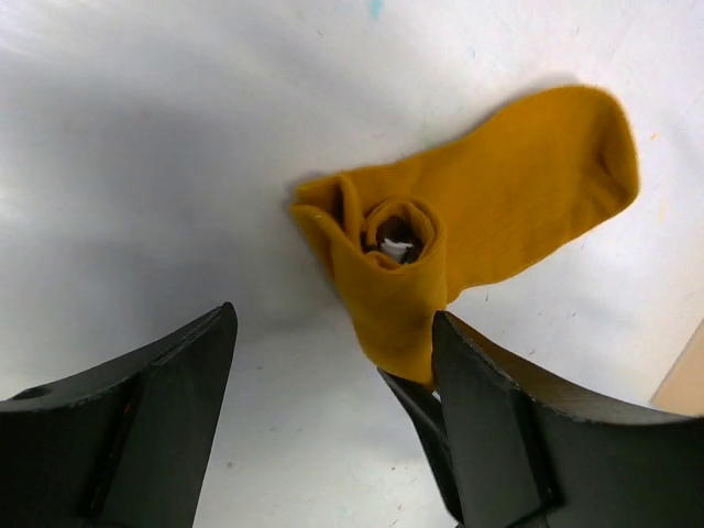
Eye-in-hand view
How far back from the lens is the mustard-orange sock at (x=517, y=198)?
In camera coordinates, the mustard-orange sock at (x=517, y=198) has a depth of 20.7 cm.

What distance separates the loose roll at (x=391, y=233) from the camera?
The z-distance from the camera to the loose roll at (x=391, y=233) is 17.4 cm.

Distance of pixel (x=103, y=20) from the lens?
Relative to the camera, pixel (x=103, y=20) sits at a depth of 10.9 cm.

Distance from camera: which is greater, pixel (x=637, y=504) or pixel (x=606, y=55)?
When pixel (x=637, y=504) and pixel (x=606, y=55) are compared by camera distance, the farther is pixel (x=606, y=55).

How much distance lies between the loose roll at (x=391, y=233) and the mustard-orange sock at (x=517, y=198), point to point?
The distance of the loose roll at (x=391, y=233) from the mustard-orange sock at (x=517, y=198) is about 7.5 cm.

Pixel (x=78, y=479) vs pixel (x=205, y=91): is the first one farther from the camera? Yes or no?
no

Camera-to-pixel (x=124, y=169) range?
Pixel (x=124, y=169) appears at a camera distance of 12.5 cm.

